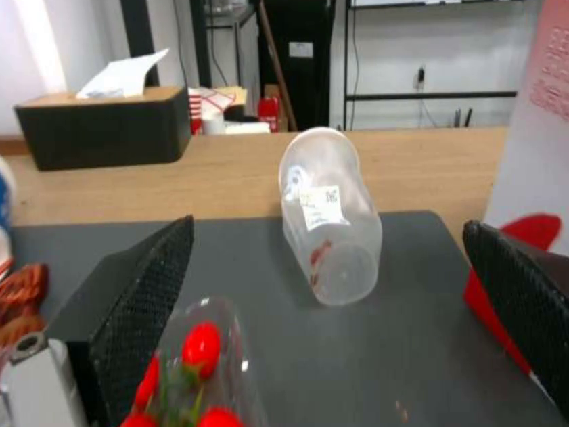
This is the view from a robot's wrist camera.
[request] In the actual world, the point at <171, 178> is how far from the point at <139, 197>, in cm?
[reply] 5.5 centimeters
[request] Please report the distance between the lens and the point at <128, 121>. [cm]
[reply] 52.3 centimeters
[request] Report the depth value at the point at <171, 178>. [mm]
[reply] 507 millimeters
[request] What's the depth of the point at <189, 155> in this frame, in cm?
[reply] 56.6 centimeters
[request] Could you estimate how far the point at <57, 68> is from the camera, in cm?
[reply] 58.9 centimeters
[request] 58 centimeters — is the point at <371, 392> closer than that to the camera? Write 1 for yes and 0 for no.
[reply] 1
